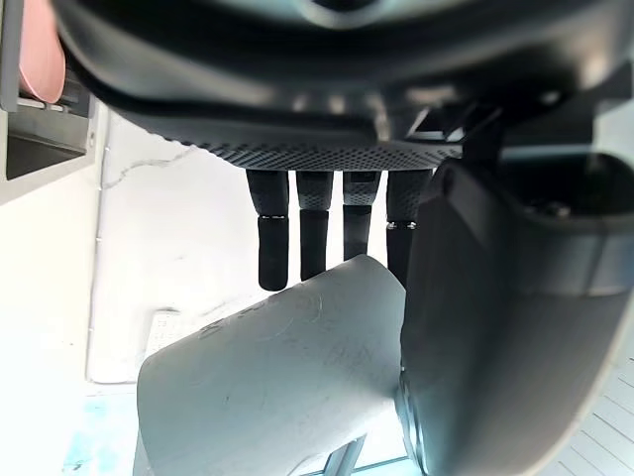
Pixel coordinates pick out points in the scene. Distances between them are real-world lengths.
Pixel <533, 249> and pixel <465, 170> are 1.6 cm apart.
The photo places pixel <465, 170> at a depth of 4.8 cm.
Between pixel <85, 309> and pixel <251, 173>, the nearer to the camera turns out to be pixel <251, 173>.
